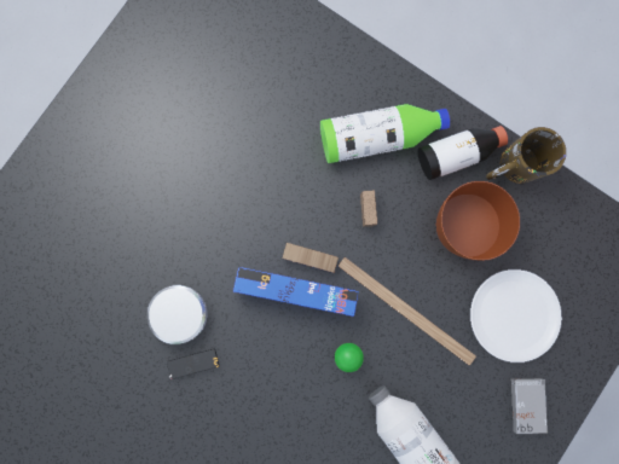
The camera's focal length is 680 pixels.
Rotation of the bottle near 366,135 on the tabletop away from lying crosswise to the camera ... 12 deg
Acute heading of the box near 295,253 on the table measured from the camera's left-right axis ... 16 deg
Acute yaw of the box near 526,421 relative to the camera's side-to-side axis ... 89 deg
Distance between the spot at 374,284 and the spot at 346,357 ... 12 centimetres
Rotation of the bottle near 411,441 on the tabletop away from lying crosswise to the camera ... 53 deg
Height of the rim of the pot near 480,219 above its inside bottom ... 7 centimetres
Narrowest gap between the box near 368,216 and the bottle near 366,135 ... 5 centimetres
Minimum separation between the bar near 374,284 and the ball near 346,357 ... 8 centimetres
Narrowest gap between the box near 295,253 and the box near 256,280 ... 2 centimetres
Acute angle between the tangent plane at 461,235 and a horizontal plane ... 0 deg
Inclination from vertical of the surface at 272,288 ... 90 deg
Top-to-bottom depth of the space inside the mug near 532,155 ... 9 centimetres
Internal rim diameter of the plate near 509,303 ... 13 centimetres
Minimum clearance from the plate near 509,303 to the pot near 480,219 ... 3 centimetres
